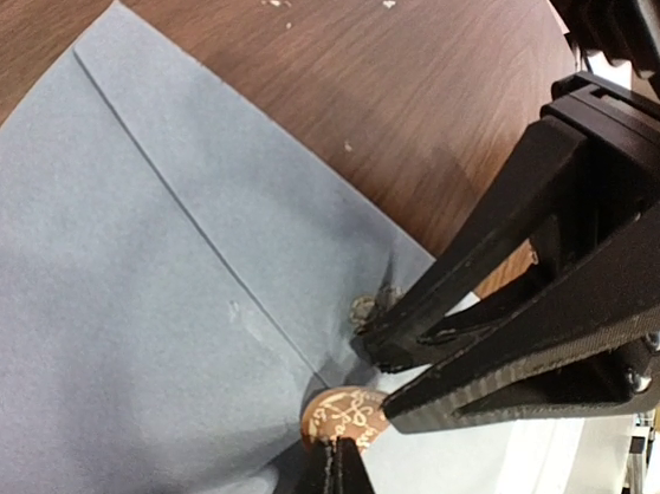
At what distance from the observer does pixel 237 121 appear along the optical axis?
0.301 feet

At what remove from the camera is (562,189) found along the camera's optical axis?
0.09 metres

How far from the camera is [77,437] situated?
61 millimetres

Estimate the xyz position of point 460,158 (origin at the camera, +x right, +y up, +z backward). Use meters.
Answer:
(0.055, 0.037, -0.158)

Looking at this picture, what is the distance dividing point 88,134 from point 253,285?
0.163 feet

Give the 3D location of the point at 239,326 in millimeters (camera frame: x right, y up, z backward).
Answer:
(-20, -18, -87)

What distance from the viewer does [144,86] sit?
7.7 cm

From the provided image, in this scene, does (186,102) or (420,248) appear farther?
(420,248)

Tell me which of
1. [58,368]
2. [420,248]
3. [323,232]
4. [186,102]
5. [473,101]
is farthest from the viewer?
[473,101]

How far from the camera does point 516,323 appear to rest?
0.07 m

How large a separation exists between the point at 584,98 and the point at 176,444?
0.14 metres

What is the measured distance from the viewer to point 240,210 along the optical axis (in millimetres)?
90

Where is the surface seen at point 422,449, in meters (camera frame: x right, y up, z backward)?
(0.032, -0.070, -0.123)

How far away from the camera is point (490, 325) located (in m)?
0.11

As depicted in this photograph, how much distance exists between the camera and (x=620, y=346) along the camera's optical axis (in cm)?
8.3

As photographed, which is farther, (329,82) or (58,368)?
(329,82)

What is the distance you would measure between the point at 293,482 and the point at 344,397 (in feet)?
0.09

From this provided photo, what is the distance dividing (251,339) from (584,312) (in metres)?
0.07

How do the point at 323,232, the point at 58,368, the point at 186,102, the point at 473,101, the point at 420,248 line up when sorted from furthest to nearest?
the point at 473,101, the point at 420,248, the point at 323,232, the point at 186,102, the point at 58,368

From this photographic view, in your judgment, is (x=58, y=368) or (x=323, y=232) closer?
(x=58, y=368)

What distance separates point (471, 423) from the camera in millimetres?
89

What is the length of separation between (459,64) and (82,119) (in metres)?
0.17
